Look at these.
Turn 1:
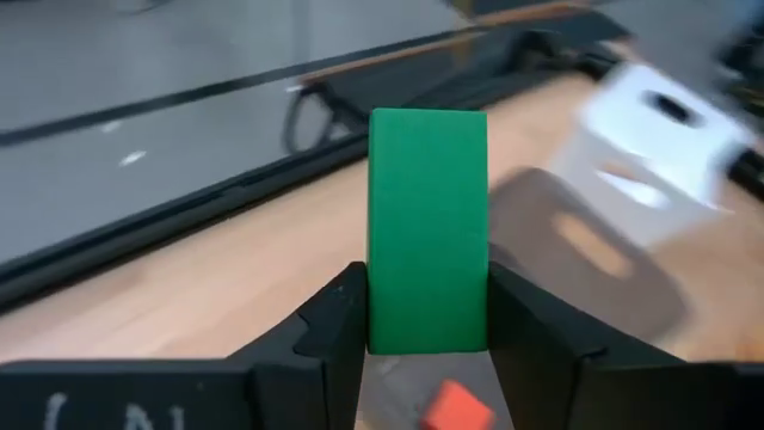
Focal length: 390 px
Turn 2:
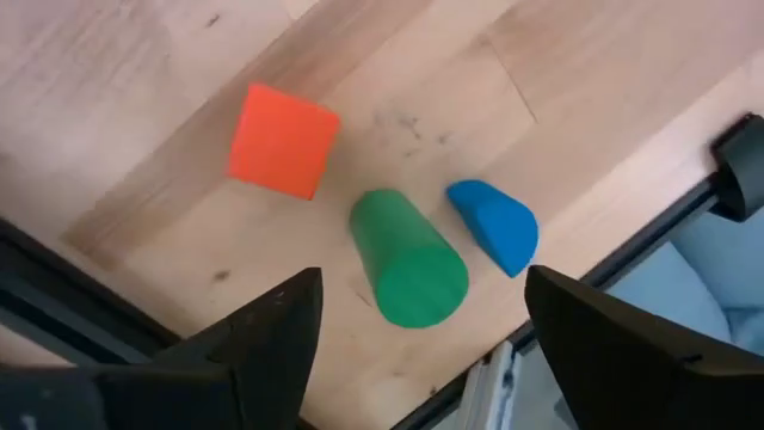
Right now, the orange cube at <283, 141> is 62mm from the gripper tips.
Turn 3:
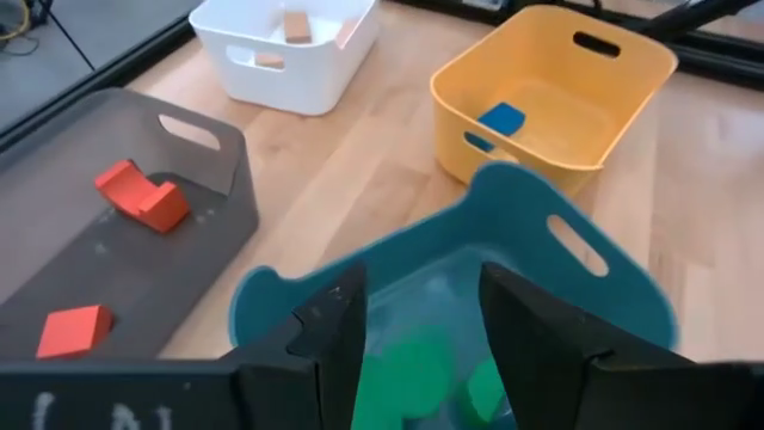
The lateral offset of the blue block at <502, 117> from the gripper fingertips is 101mm right.
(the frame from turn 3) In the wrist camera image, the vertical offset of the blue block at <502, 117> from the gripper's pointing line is 20mm up.
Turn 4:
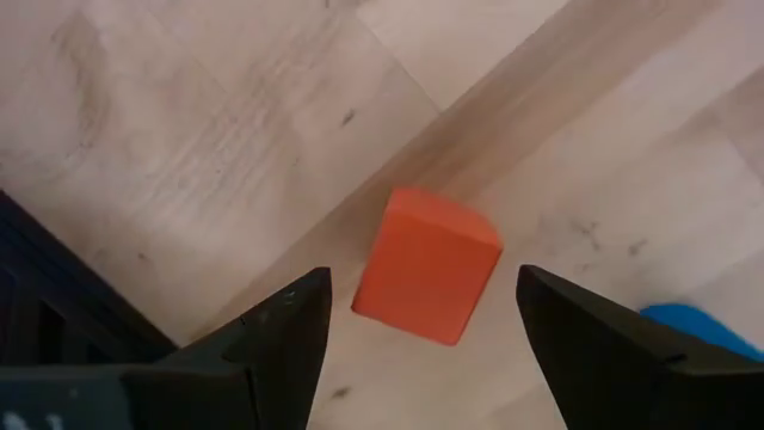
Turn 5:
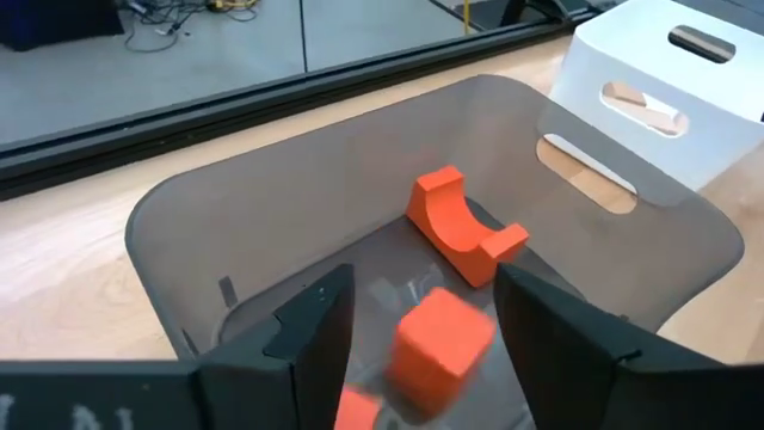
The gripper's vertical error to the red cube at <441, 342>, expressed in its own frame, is 39mm down.
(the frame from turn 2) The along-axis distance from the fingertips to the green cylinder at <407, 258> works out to 11mm.
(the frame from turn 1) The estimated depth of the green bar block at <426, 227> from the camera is 92mm.
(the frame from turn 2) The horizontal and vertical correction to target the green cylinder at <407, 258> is 3mm left and 3mm up.
